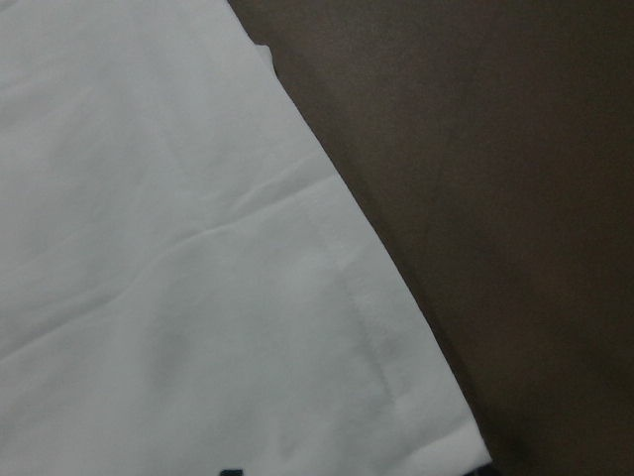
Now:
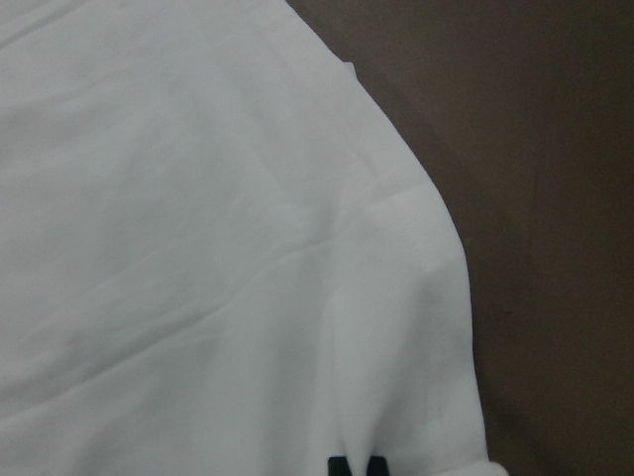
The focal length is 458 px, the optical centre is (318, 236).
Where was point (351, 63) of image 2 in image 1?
[265, 46]
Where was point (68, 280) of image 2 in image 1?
out of view
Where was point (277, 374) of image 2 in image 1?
[165, 356]
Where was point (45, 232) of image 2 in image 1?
out of view
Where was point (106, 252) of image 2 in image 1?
[28, 236]
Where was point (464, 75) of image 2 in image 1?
[377, 56]
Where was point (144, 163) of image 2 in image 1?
[68, 149]
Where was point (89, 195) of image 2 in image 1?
[18, 181]
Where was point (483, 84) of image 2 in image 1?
[395, 65]
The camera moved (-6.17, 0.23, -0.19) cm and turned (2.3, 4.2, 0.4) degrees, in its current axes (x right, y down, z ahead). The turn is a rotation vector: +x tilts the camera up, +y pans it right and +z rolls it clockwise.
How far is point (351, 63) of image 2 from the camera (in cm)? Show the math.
In image 1: (265, 46)
Lens distortion: small
Corrected for the turn = (265, 46) rotated by (-2.3, -4.2, -0.4) degrees = (230, 66)
Parallax in x = 230 - 351 = -121 px
Pixels from centre = 230 - 318 = -88 px
Depth = (focal length * move right - pixels from centre * move ahead) / parallax = (458 * (-6.17) - (-88) * (-0.19)) / (-121) = (-2825.86 - 16.72) / (-121) = -2842.58 / (-121) = 23.5 cm
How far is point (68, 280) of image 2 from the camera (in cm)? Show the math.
In image 1: out of view, so can't triangulate
Estimated depth ≈ 22.4 cm
